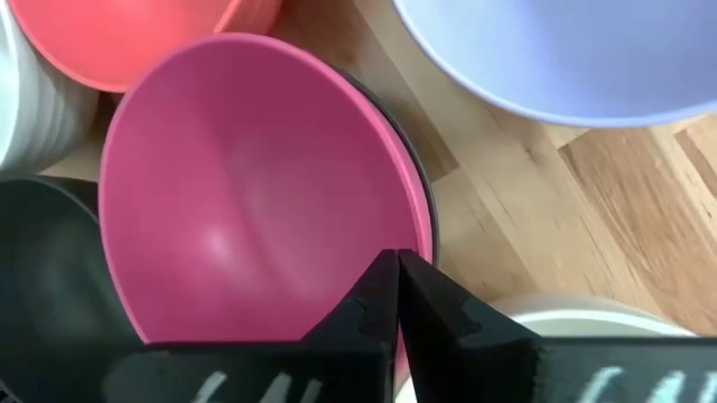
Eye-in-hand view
<question>Robot, is the black bowl @ (68, 334) under 10 cm from your finger tips?
(A) Yes
(B) No</question>
<answer>(B)</answer>
<question>Robot, is the white bowl @ (48, 105) under 50 cm from your finger tips?
(A) No
(B) Yes</question>
<answer>(B)</answer>
